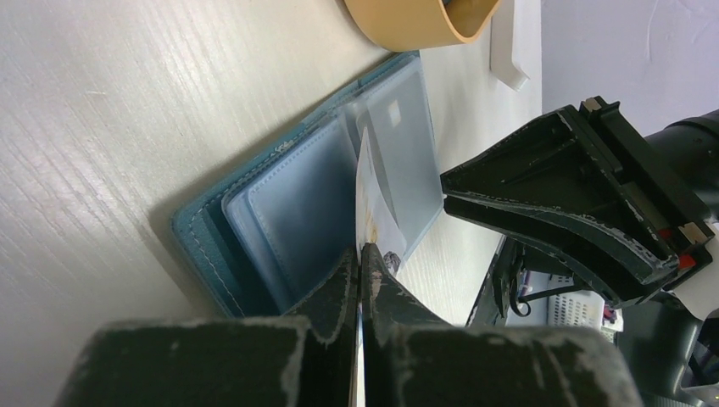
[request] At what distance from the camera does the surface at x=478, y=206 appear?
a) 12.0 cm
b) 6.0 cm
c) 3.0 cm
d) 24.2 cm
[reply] d
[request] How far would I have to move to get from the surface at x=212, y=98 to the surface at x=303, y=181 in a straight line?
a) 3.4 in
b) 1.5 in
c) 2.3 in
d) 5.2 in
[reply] b
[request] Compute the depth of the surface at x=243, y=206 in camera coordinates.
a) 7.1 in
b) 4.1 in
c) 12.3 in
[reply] b
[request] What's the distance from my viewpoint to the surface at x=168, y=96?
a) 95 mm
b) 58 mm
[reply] a
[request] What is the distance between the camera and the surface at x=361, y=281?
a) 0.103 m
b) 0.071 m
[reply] a
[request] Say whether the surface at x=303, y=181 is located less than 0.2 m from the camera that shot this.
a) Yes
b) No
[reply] a
